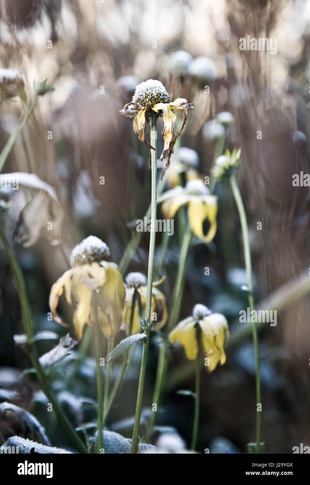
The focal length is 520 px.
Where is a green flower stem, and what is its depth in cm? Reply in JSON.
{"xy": [150, 285], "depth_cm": 22.6}
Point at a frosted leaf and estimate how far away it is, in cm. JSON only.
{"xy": [32, 446], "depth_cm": 25.5}
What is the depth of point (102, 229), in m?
0.334
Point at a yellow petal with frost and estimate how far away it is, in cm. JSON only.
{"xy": [185, 337], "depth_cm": 28.6}
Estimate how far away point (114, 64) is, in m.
0.335
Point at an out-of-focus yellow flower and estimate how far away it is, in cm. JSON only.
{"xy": [89, 281], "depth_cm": 25.0}
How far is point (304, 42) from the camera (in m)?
0.324
